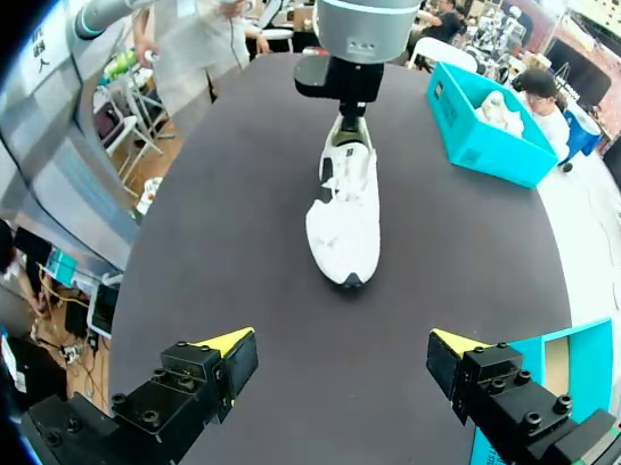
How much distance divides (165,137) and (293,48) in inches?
65.63

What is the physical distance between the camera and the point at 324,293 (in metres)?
0.342

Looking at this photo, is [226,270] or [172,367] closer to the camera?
[172,367]

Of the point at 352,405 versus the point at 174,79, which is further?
the point at 174,79

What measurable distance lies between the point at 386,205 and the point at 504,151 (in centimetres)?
32.8

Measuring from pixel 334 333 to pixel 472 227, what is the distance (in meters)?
0.333

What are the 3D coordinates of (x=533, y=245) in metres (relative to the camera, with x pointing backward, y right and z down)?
(-0.371, 0.506, 0.022)

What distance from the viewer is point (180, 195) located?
43.6 centimetres

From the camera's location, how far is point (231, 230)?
395 millimetres

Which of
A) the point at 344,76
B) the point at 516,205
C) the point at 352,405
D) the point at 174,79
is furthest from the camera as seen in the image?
the point at 174,79

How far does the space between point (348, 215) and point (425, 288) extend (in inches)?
6.76

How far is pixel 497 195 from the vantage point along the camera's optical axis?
0.437 meters

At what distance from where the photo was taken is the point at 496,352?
0.058 metres

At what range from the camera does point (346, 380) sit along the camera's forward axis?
0.921ft

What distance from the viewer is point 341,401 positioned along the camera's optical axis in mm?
266

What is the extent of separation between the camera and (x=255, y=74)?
689 millimetres

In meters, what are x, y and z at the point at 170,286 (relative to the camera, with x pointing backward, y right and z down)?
(-0.347, -0.238, 0.085)

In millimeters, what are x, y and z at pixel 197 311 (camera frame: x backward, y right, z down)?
(-328, -178, 118)

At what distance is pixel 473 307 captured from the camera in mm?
319

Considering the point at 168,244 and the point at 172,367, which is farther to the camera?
the point at 168,244

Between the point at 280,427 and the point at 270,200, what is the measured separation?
0.368m

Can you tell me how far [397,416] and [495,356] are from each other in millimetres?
295

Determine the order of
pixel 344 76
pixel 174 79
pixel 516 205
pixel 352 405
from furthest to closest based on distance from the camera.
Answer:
pixel 174 79, pixel 516 205, pixel 352 405, pixel 344 76
